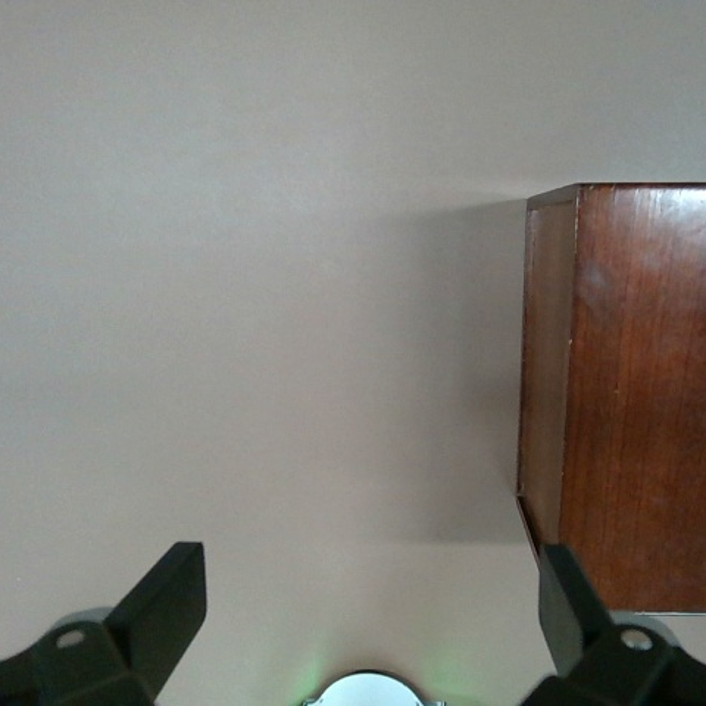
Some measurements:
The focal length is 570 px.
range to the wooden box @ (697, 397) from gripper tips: 35.1 cm
